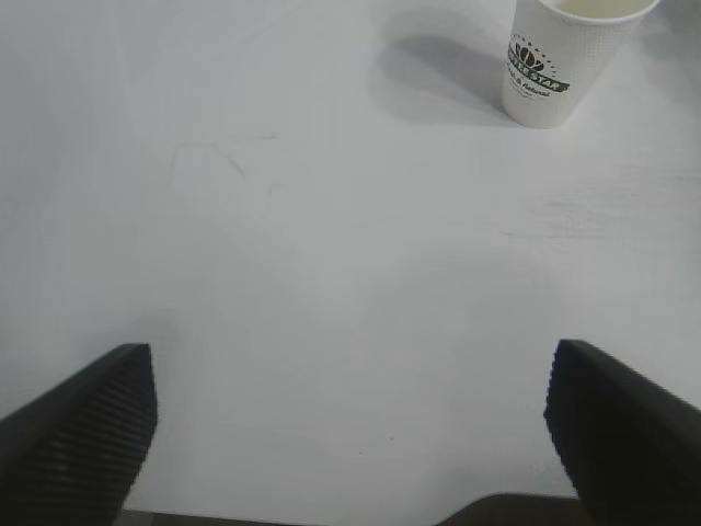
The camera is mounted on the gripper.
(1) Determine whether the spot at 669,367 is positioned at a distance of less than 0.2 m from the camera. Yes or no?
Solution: no
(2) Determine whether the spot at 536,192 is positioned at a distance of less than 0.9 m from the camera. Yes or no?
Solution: yes
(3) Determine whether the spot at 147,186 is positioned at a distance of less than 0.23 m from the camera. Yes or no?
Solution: no
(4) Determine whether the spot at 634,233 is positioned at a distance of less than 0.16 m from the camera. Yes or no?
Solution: no
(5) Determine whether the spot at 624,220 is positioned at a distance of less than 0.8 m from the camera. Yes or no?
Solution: yes
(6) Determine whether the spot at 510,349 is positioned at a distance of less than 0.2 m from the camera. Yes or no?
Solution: no
